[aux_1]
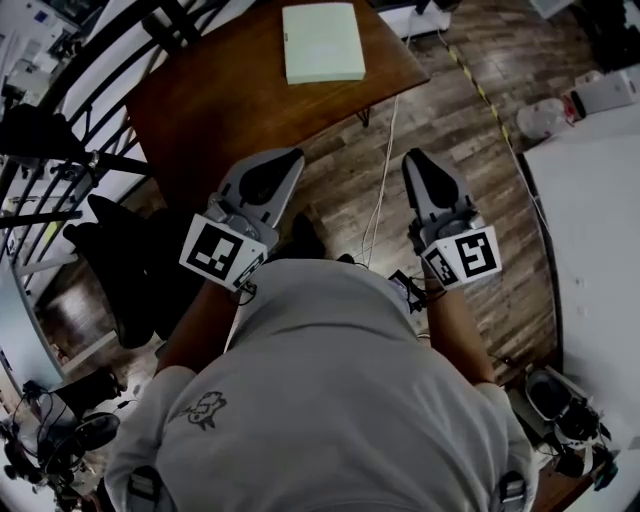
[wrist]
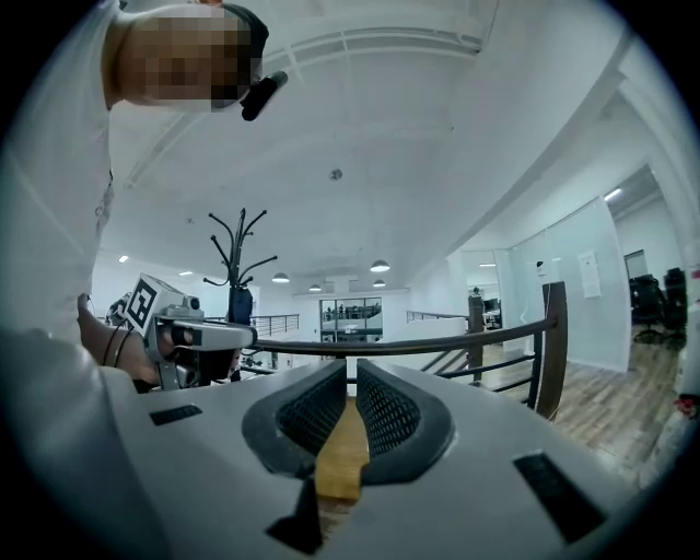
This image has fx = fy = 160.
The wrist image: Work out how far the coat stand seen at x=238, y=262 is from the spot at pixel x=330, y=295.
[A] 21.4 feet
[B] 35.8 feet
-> A
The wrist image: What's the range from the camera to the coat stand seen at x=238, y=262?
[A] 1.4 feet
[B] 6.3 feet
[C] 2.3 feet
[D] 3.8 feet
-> C
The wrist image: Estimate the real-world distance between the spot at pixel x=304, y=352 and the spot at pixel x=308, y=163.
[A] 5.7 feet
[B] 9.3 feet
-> B
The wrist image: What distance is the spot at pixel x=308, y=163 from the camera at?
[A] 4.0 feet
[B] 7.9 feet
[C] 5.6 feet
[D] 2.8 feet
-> B
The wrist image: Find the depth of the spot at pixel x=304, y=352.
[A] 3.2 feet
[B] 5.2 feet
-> A
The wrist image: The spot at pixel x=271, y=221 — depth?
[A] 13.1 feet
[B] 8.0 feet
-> A
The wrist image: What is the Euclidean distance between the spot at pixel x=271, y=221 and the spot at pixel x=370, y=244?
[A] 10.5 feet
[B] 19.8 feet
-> A
